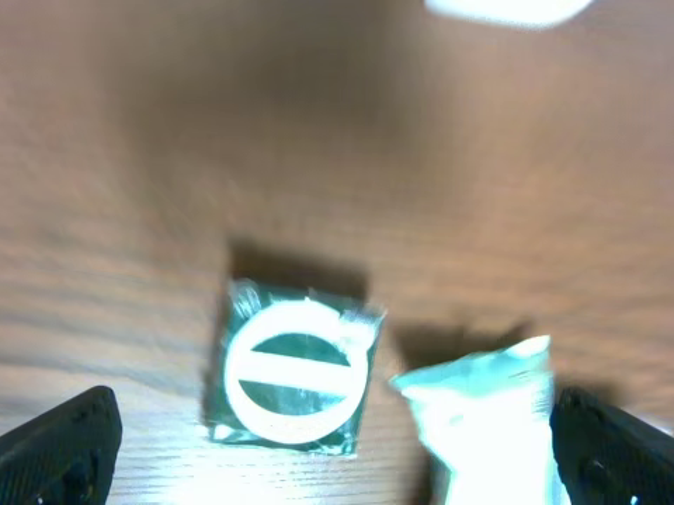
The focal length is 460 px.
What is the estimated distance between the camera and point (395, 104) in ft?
0.694

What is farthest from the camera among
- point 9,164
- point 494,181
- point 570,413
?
point 494,181

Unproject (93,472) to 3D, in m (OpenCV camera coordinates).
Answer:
(-0.048, 0.043, 0.087)

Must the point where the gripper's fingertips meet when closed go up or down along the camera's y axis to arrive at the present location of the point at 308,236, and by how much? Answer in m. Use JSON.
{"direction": "up", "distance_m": 0.041}

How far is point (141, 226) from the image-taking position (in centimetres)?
18.5

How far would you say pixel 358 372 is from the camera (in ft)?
0.599

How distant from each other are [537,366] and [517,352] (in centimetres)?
1.1

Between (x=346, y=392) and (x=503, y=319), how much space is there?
0.096 m

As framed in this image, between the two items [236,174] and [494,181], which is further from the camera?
[494,181]

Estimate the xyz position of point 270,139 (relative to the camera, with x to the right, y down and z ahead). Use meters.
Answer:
(-0.029, -0.049, 0.197)

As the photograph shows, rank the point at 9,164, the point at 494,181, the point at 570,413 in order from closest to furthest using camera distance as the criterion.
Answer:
1. the point at 570,413
2. the point at 9,164
3. the point at 494,181

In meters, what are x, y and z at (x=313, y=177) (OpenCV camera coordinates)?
(-0.010, -0.033, 0.203)

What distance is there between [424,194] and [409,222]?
0.016 meters

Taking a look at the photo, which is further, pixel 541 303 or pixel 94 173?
pixel 541 303

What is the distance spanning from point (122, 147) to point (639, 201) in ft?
0.860

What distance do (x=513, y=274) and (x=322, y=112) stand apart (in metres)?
0.123

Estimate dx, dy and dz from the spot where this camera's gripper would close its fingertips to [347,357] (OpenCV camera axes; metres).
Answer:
(0.006, 0.008, 0.086)

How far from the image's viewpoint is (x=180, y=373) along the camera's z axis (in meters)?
0.191

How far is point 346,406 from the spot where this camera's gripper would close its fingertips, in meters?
0.092

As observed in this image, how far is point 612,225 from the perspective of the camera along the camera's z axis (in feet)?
0.808

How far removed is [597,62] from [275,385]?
231 mm

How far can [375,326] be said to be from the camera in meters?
0.186

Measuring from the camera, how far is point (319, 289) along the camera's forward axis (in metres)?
0.205

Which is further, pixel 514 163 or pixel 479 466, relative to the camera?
pixel 514 163

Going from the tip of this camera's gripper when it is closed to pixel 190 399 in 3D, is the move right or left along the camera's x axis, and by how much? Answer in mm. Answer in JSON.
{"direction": "left", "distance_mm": 60}

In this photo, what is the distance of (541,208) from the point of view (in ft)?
0.768

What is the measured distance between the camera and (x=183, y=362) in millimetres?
191
